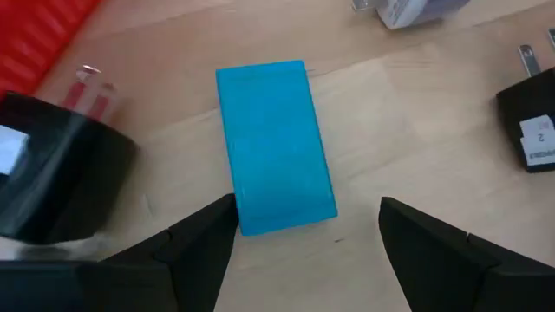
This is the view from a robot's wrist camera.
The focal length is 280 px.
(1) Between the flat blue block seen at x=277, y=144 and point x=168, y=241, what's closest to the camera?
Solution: point x=168, y=241
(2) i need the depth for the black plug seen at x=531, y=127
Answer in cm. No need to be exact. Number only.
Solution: 12
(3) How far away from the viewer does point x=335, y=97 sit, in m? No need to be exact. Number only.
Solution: 0.12
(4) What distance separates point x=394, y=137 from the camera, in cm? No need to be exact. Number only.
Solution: 12
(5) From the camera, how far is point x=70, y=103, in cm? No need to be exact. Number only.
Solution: 11
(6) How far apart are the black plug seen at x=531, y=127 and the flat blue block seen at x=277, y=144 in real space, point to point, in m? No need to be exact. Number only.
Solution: 0.11
